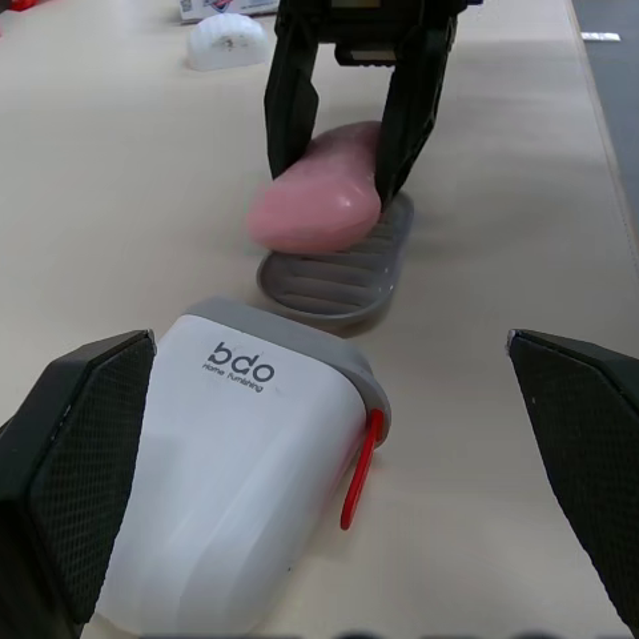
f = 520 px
Query: 2 centimetres wide hole, the soap at x=320, y=201 pass or not
True or false?
Result: False
Query: Say which is more distant from the camera: the soap at x=320, y=201 or the grey ribbed tray at x=338, y=268.
Result: The grey ribbed tray is further away.
